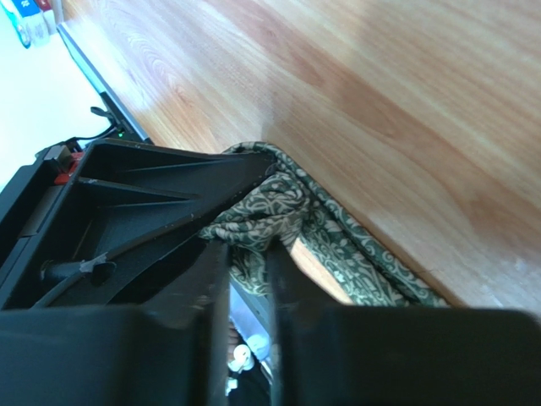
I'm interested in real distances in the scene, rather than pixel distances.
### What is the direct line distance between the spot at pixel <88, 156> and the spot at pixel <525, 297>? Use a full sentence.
The Euclidean distance from the spot at pixel <88, 156> to the spot at pixel <525, 297> measures 0.157 meters.

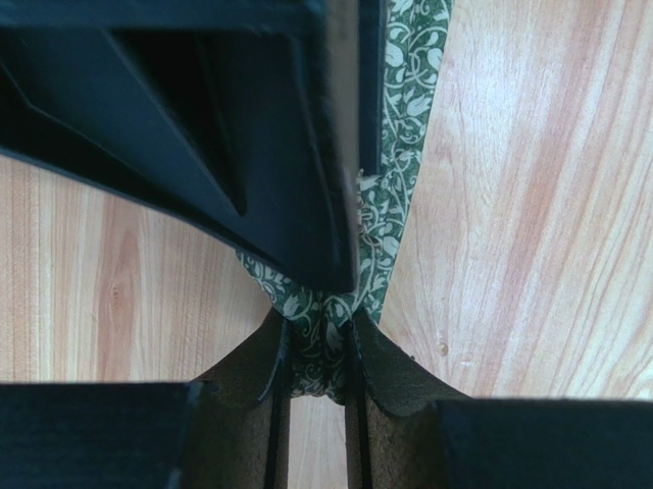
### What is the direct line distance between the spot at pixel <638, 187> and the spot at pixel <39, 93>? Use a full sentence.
The Euclidean distance from the spot at pixel <638, 187> to the spot at pixel <39, 93> measures 0.161 meters.

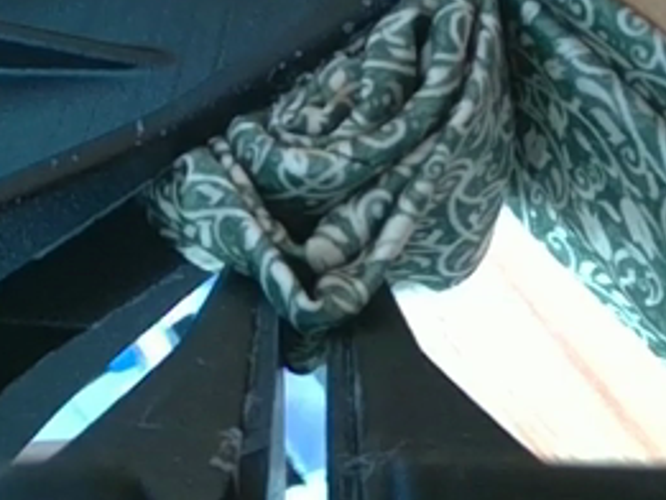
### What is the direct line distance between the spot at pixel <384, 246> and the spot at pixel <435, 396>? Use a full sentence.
The Euclidean distance from the spot at pixel <384, 246> to the spot at pixel <435, 396> measures 0.032 meters.

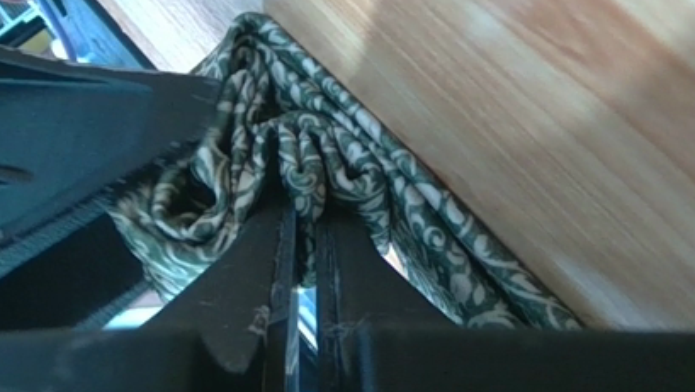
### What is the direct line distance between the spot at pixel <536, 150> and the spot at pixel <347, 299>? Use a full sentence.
The Euclidean distance from the spot at pixel <536, 150> to the spot at pixel <347, 299> measures 0.028 meters.

